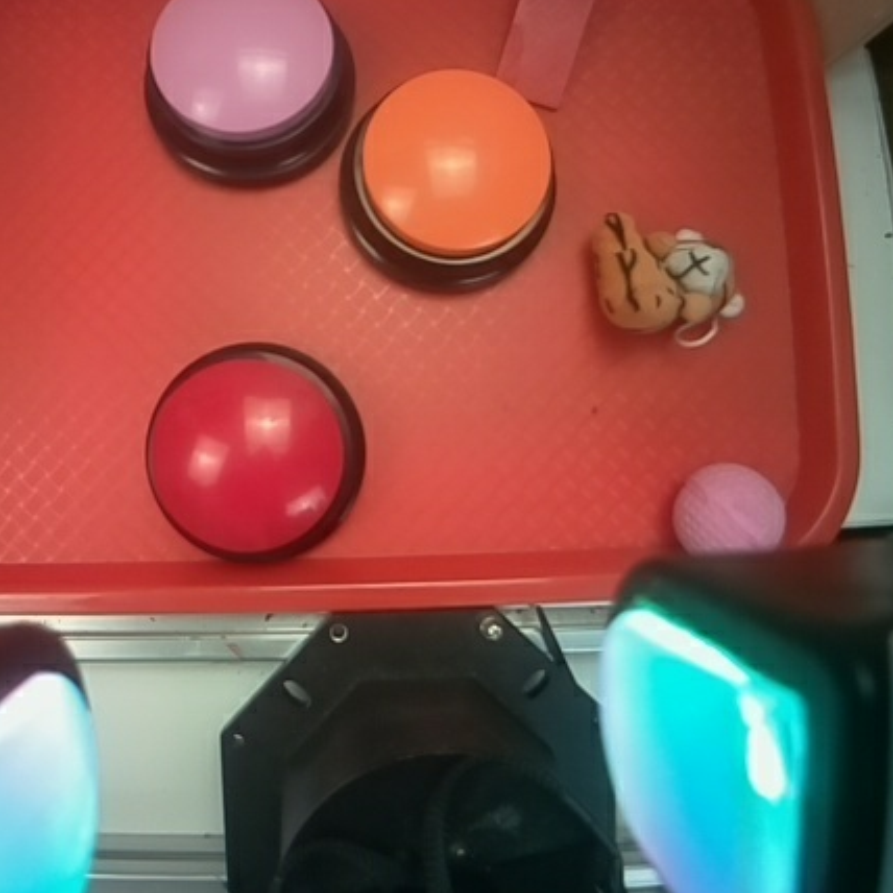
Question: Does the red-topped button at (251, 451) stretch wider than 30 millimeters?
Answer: yes

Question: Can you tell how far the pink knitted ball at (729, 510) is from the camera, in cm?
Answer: roughly 25.2 centimeters

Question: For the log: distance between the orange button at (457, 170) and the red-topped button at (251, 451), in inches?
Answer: roughly 5.1 inches

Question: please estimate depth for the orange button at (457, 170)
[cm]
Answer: roughly 25.6 centimeters

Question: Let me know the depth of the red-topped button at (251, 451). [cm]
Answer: roughly 24.9 centimeters

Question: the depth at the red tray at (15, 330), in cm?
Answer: roughly 28.3 centimeters

